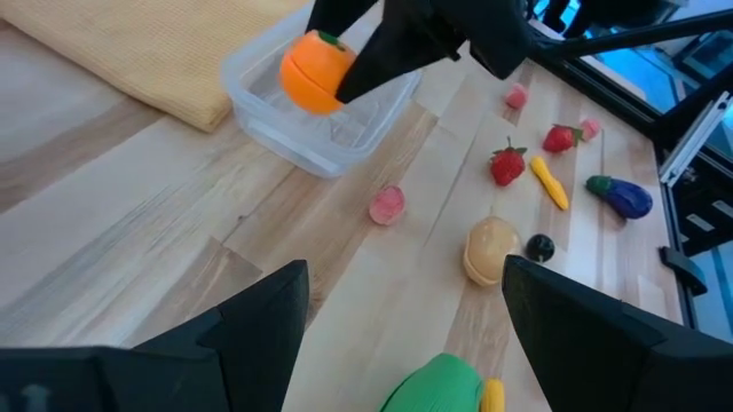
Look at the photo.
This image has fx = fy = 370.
> Rotating the image by a half turn, which half holds the strawberry seen at column 507, row 161, right or left? Answer in JSON.
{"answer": "left"}
> If a robot told to pick up whichever of the strawberry seen at column 507, row 161 or the orange fruit seen at column 318, row 58 is on the left grabbed the wrong one, which did it grab? Answer in JSON.
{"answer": "the strawberry"}
> Zoomed in at the bottom of this image and scrolling up, which of the orange fruit seen at column 318, row 58 or the strawberry seen at column 507, row 161 comes into view first? Answer in JSON.
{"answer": "the strawberry"}
